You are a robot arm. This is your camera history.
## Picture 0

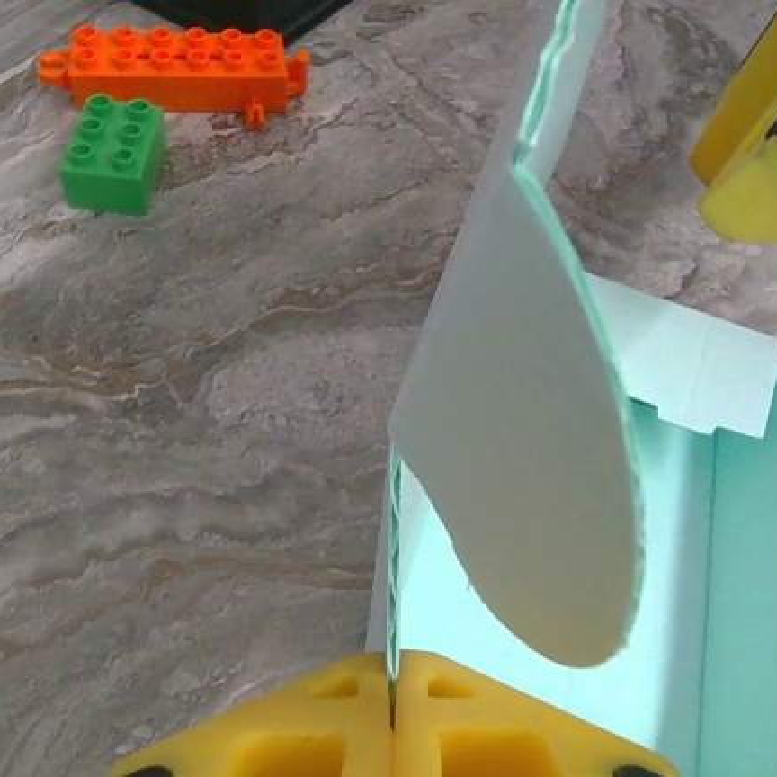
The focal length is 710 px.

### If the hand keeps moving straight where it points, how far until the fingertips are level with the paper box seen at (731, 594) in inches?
4.3 inches

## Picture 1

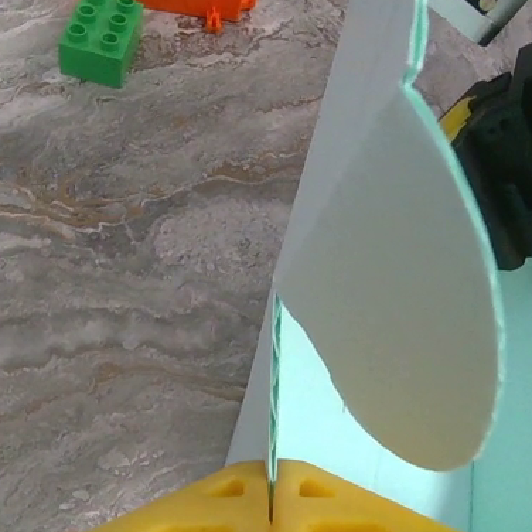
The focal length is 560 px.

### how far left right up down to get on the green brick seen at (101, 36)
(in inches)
3.3 inches left, 2.6 inches up

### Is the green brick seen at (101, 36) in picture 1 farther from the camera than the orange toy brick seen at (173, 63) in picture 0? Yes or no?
no

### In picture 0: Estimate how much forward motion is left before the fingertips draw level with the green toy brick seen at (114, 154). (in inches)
9.0 inches

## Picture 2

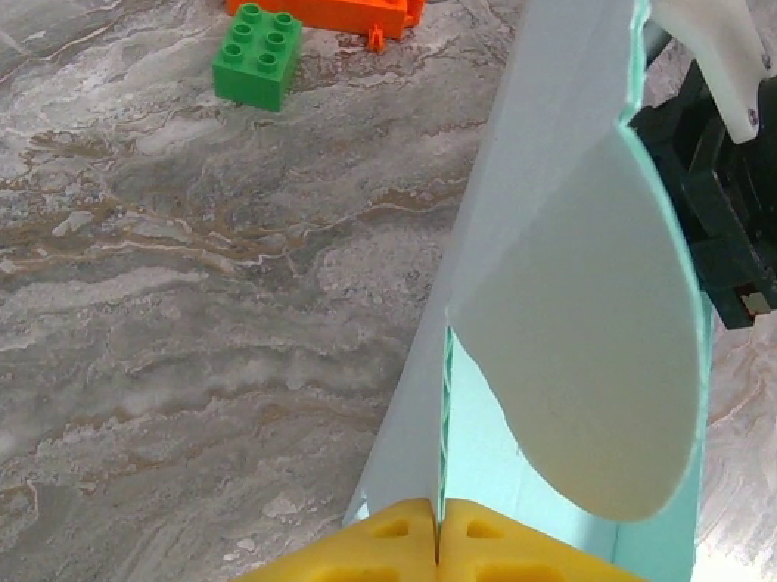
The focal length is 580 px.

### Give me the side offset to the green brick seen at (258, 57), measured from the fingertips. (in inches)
3.2 inches left

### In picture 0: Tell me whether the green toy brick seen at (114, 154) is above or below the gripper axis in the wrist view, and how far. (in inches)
2.0 inches up

